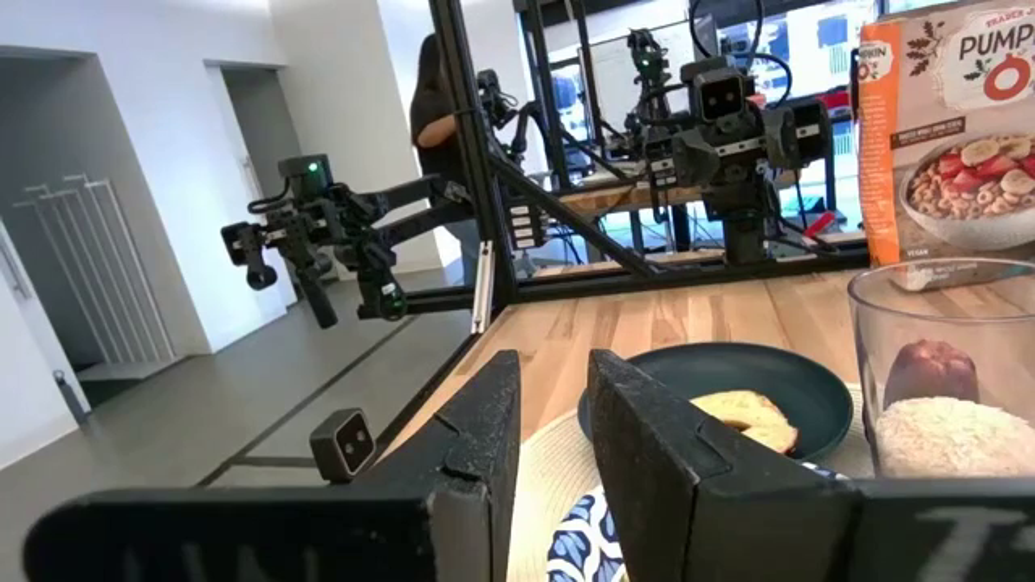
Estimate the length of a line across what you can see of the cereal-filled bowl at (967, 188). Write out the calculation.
Actual size ~ 11.7 cm
Opposite edges: (967, 136), (967, 248)
Size in the image = 248 - 136 = 112 px
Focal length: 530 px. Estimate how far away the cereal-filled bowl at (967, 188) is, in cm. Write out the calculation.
Depth = focal length * actual size / size in the image = 530 * 11.7 / 112 = 55.4 cm
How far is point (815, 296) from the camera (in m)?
0.630
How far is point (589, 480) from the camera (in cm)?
38.7
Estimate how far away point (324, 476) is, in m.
0.434
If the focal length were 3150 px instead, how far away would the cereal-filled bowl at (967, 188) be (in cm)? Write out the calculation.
Depth = focal length * actual size / size in the image = 3150 * 11.7 / 112 = 329.1 cm
